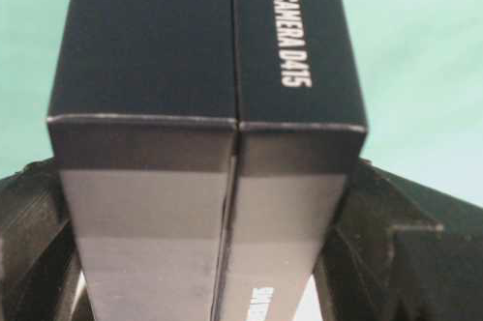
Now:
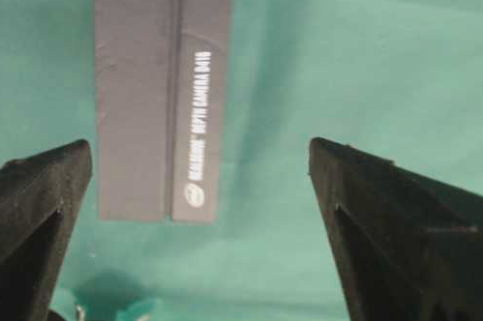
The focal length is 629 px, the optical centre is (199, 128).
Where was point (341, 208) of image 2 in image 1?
on the gripper
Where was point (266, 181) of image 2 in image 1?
hidden
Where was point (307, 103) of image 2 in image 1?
hidden
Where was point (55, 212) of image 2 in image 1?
on the gripper
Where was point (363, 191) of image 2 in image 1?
on the gripper
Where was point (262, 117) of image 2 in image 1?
hidden
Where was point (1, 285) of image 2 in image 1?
on the gripper
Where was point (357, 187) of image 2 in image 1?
on the gripper
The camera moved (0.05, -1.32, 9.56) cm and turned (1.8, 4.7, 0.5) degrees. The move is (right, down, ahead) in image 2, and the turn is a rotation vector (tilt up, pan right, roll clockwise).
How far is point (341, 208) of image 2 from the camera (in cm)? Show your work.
Match in image 1: it moves with the camera, so can't triangulate
Depth by eye ~ 13.7 cm
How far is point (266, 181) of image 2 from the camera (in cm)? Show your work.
Match in image 1: hidden, so can't triangulate
Depth by eye ~ 38.4 cm
